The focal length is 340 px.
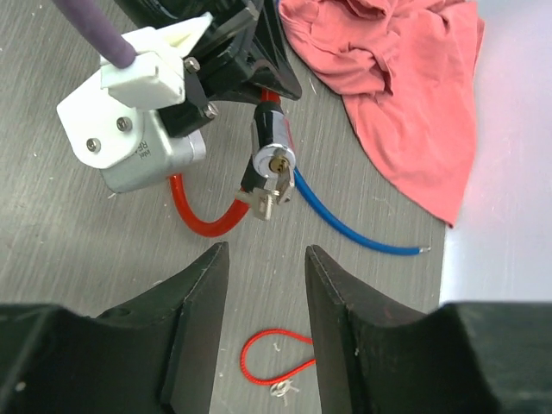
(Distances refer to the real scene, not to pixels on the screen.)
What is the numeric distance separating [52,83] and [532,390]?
37.6 cm

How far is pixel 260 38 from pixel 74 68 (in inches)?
7.96

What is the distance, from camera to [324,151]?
46.3 cm

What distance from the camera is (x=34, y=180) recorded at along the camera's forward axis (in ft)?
0.95

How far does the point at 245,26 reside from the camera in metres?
0.15

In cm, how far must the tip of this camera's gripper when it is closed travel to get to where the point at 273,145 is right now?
6.5

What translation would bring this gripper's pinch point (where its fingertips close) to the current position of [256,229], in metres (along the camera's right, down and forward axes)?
(-0.015, 0.004, 0.249)

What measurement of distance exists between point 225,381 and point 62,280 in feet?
0.64

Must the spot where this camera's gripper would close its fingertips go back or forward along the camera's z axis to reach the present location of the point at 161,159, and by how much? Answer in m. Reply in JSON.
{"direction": "back", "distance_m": 0.023}

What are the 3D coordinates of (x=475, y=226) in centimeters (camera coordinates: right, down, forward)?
(35.1, 2.7, 57.7)

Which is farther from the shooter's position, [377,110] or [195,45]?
[377,110]

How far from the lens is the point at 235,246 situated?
15.08 inches

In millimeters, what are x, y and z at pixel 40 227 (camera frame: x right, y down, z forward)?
(-199, 14, 290)

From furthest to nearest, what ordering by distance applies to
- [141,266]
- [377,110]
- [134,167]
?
1. [377,110]
2. [141,266]
3. [134,167]

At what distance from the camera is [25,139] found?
0.950ft

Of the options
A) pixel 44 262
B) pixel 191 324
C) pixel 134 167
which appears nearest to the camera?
pixel 191 324

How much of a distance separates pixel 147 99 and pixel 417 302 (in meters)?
0.54

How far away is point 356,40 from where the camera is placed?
1.540ft

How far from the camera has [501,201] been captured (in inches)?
21.80

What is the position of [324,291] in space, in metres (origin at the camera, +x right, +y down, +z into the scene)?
(0.015, 0.022, 0.095)

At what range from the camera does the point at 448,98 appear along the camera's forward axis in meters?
0.60

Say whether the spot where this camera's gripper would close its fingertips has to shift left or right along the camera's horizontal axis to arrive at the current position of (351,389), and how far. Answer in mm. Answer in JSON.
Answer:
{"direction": "right", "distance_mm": 19}

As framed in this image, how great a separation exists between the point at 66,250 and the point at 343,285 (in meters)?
0.29

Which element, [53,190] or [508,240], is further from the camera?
[508,240]

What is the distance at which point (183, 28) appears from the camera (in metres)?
0.14

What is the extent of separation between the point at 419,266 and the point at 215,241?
0.35 m

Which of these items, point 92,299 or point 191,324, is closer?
point 191,324
